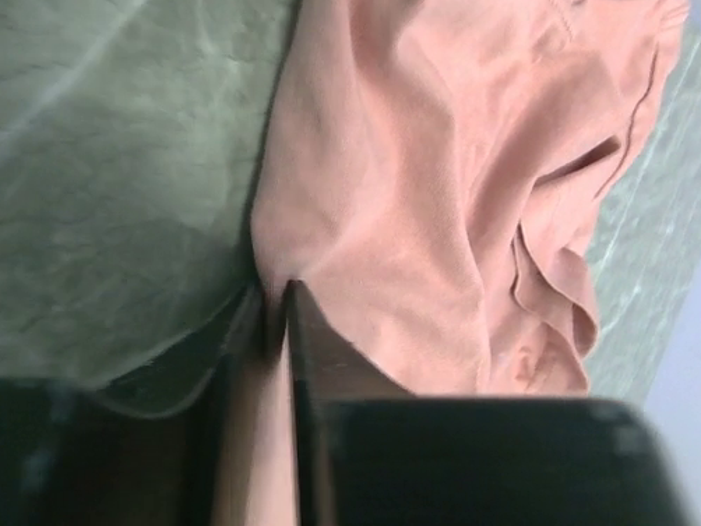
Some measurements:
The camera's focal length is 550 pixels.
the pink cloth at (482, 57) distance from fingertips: 0.09m
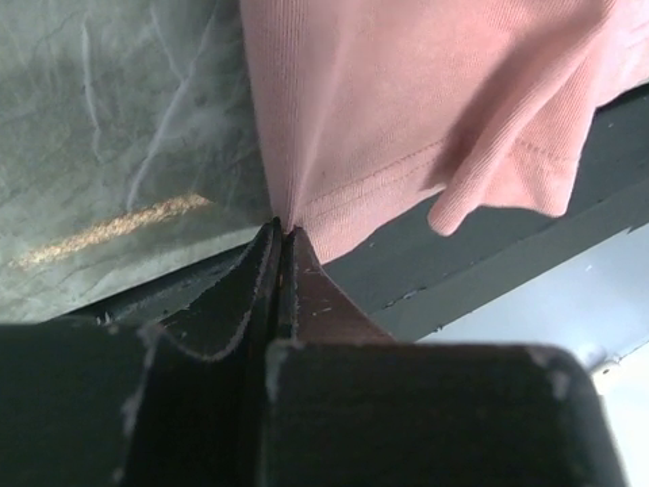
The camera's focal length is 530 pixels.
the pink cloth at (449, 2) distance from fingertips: 0.07m
